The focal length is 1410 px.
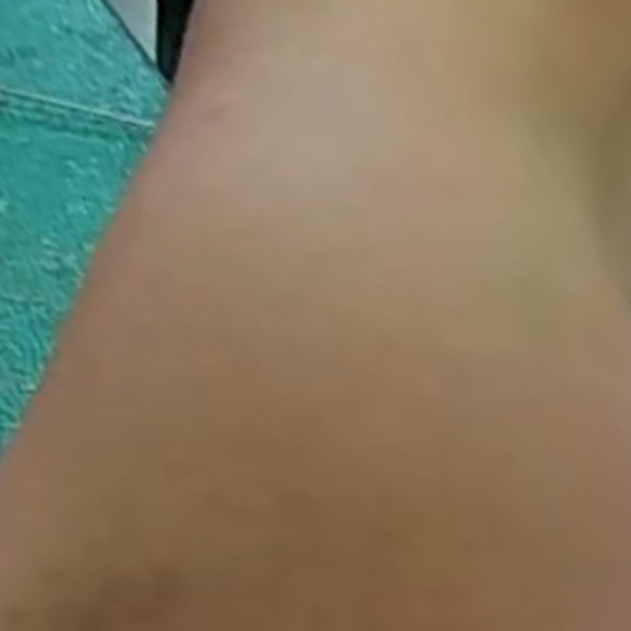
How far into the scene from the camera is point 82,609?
8.7cm

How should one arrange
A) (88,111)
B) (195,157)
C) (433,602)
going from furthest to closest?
1. (88,111)
2. (195,157)
3. (433,602)

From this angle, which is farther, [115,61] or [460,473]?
[115,61]

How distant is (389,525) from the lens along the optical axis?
84 millimetres

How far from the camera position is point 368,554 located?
0.083m

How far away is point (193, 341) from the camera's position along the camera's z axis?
0.094 m

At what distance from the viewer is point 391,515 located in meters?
0.084

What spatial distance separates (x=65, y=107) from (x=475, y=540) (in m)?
0.186

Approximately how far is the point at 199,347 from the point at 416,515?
19 millimetres

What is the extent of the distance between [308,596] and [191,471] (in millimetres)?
12

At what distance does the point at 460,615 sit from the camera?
0.082 m

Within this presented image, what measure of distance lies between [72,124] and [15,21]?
0.033 meters

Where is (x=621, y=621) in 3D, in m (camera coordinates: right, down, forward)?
(0.019, 0.019, 0.086)

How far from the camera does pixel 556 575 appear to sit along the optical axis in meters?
0.085

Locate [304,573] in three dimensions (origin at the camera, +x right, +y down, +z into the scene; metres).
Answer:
(-0.001, 0.015, 0.084)

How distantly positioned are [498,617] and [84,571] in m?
0.026

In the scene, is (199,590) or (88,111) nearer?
(199,590)

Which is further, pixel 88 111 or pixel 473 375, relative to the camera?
pixel 88 111

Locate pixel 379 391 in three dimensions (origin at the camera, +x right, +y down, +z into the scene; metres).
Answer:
(0.004, 0.005, 0.088)

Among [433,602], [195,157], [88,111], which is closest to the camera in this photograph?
[433,602]

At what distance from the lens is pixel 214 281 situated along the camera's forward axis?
0.313 feet

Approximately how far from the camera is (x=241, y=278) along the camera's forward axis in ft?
0.311

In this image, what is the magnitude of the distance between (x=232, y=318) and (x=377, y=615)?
0.023 meters
